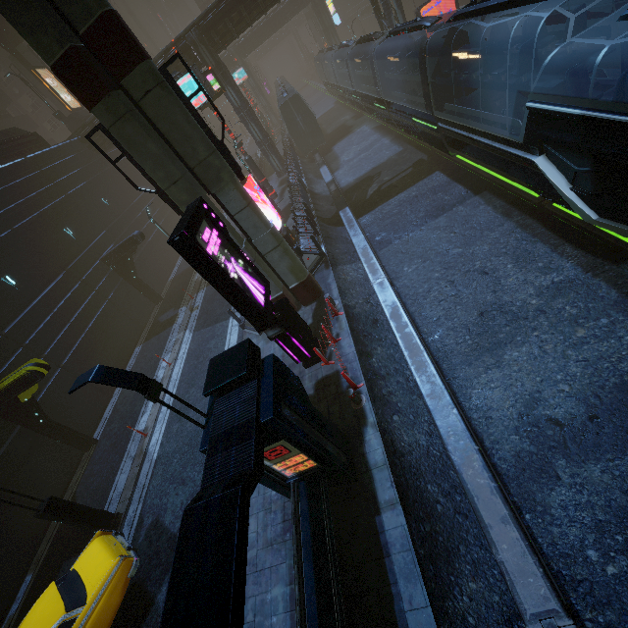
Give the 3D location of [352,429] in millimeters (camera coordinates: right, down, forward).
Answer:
(1044, 3107, 8461)

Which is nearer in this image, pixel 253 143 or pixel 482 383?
pixel 482 383

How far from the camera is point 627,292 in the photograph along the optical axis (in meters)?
8.07

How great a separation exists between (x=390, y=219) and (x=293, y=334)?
33.2 feet

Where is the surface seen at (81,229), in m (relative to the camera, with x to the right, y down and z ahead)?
(-16.44, -6.01, 22.25)

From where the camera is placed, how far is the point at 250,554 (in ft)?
25.3

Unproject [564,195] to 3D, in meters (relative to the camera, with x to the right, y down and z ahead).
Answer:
(6.66, -3.14, 8.34)

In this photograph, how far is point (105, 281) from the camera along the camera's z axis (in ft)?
70.8

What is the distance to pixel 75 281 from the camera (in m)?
19.5

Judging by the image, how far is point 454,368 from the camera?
30.3ft

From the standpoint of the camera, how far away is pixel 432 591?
569 centimetres

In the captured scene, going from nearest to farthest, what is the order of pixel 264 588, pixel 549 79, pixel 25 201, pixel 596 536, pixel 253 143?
pixel 596 536
pixel 264 588
pixel 549 79
pixel 25 201
pixel 253 143

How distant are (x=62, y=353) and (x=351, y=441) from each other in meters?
16.7

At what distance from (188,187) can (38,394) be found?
13080mm

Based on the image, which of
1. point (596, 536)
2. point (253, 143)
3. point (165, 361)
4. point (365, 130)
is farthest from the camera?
point (253, 143)

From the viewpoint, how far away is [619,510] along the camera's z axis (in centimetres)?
573

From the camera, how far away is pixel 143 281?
2527 centimetres

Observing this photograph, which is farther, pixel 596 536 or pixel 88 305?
pixel 88 305

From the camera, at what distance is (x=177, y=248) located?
7.17 m

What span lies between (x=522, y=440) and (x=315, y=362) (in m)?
6.08

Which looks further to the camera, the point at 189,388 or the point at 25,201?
the point at 25,201

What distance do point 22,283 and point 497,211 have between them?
2359 centimetres

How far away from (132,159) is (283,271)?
234 inches
